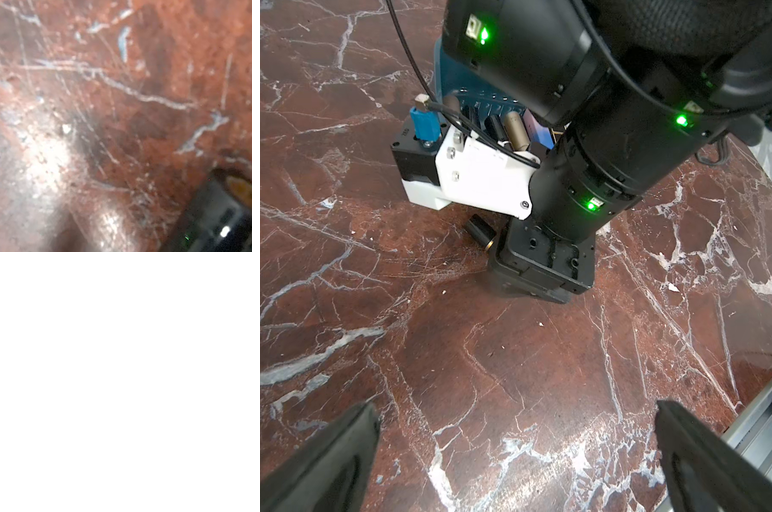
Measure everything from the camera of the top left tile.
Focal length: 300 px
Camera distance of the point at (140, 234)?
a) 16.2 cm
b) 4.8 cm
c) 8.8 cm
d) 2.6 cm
c) 8.8 cm
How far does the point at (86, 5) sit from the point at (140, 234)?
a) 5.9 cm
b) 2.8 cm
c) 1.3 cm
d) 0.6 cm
a) 5.9 cm
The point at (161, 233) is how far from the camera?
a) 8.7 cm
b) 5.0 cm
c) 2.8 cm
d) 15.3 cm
a) 8.7 cm
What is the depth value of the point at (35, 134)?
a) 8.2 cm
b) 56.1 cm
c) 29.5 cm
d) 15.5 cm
a) 8.2 cm
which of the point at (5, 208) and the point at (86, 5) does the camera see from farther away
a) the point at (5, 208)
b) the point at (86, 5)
a) the point at (5, 208)
